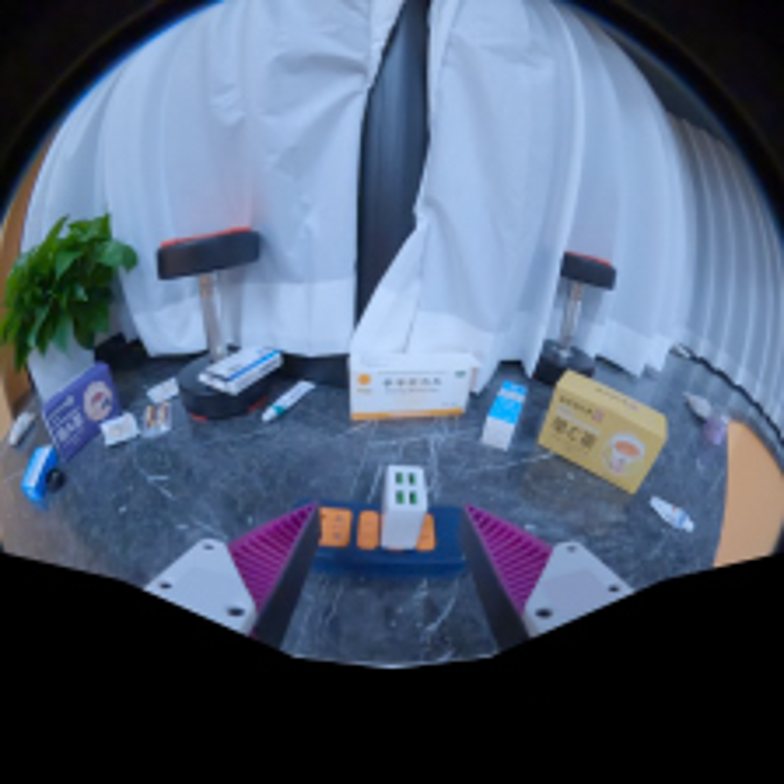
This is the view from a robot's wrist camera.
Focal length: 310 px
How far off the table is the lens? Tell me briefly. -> The camera is at 255 millimeters.
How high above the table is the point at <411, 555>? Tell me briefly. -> Its height is 30 millimeters.
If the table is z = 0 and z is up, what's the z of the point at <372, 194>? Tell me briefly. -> It's 308 millimeters up.
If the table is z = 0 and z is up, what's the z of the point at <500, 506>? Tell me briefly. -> It's 0 millimeters up.
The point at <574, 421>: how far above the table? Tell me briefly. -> It's 62 millimeters up.
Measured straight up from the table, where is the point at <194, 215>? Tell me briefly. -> It's 308 millimeters up.
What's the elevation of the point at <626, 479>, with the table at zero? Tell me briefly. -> It's 20 millimeters up.
